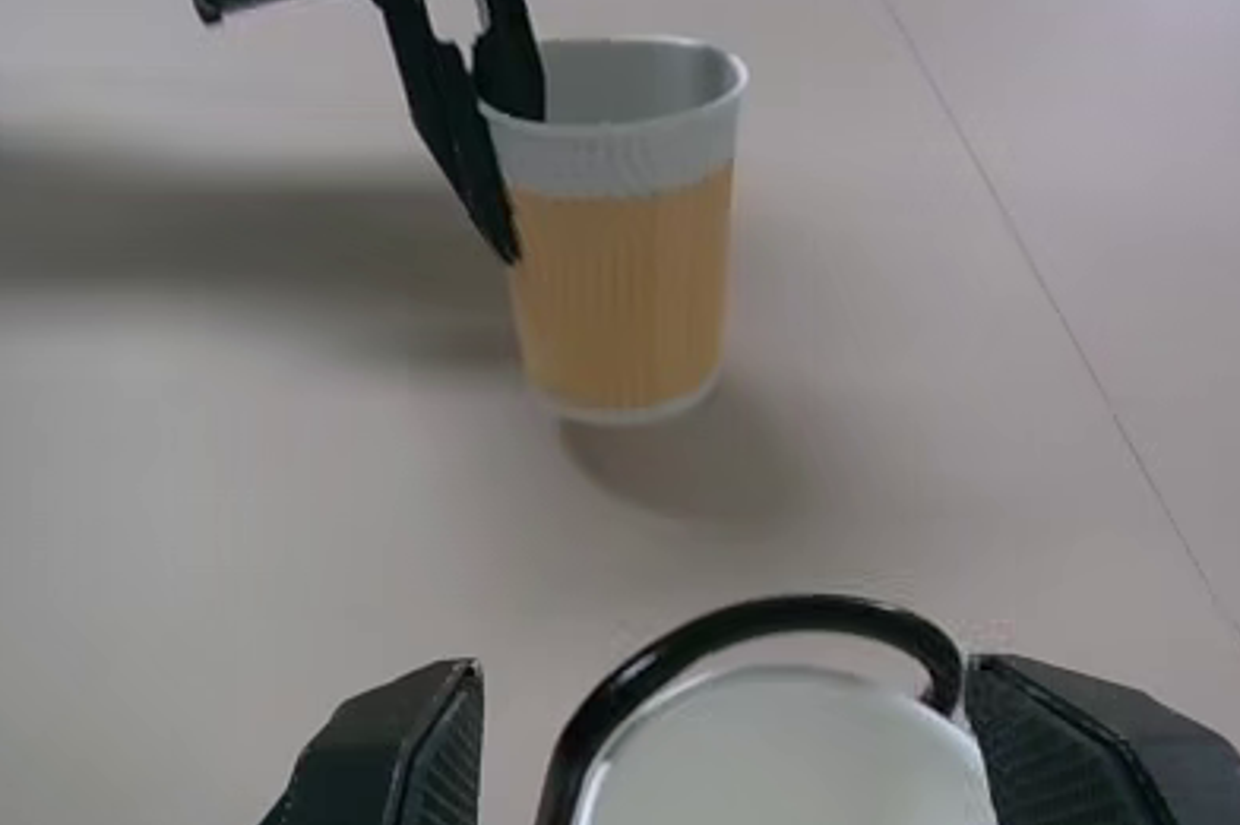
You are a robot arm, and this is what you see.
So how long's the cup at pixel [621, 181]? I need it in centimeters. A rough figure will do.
That's around 10 cm.
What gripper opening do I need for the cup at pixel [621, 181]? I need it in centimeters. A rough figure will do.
That'd be about 5 cm.
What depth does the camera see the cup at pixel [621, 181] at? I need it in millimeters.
290 mm, roughly.
